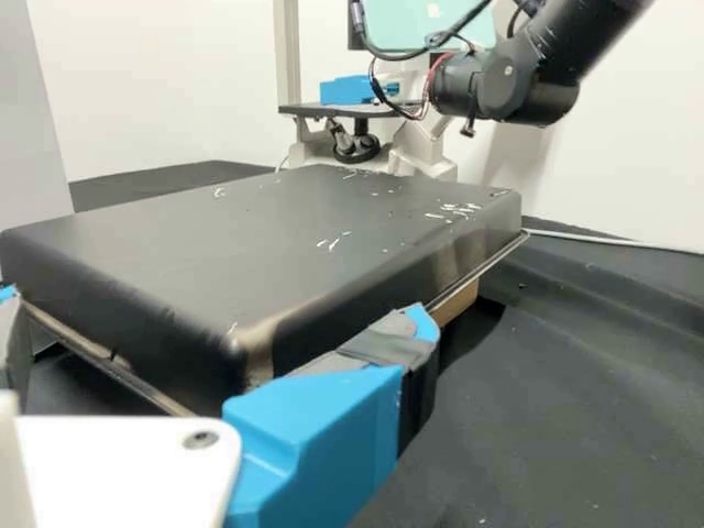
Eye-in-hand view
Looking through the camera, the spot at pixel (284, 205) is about 42.6 cm away.
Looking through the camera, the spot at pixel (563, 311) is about 46.7 cm away.
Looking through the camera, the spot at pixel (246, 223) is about 37.7 cm away.
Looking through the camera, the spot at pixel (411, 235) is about 35.2 cm away.
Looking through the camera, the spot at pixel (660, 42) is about 60.4 cm away.
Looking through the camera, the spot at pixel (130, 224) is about 37.2 cm away.
